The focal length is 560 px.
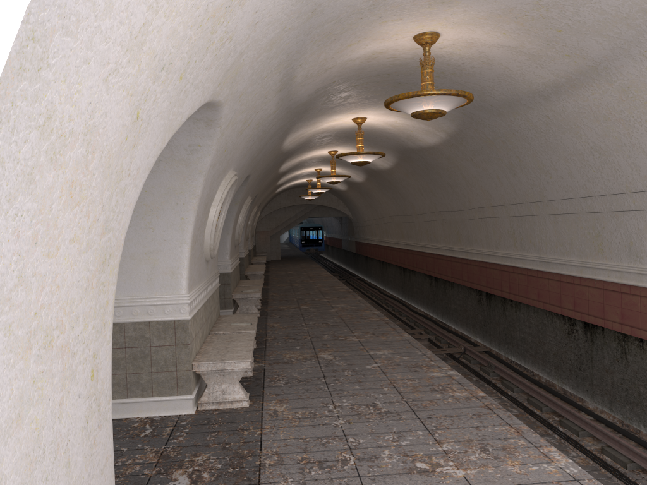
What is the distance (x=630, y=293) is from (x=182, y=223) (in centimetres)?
585

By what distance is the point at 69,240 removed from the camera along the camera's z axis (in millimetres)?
2215

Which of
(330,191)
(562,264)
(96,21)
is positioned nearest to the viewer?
(96,21)

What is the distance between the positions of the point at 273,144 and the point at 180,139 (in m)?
4.91

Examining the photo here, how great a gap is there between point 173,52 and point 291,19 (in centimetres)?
177

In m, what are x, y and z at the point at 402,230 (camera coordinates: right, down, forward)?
(2.81, -0.42, 20.02)

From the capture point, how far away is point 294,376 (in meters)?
7.05

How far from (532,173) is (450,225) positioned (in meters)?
5.33

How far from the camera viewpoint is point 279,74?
5.46 meters

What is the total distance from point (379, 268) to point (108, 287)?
22.7 meters

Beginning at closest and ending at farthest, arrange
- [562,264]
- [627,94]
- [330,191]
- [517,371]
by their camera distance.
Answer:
1. [627,94]
2. [562,264]
3. [517,371]
4. [330,191]

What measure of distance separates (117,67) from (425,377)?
5.59 metres

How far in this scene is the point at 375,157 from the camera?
36.3ft

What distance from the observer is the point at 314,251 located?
47.9 m

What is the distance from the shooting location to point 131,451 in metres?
4.82

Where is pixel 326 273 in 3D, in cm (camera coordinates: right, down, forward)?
(14, 123, 2197)

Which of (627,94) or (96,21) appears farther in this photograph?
(627,94)

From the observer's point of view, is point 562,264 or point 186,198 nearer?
point 186,198

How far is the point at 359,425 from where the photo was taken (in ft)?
17.2

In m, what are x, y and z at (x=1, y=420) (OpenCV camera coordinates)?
(-1.02, 0.56, 1.77)

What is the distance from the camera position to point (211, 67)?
11.3ft

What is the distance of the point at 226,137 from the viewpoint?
17.8ft

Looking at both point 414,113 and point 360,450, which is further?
point 414,113
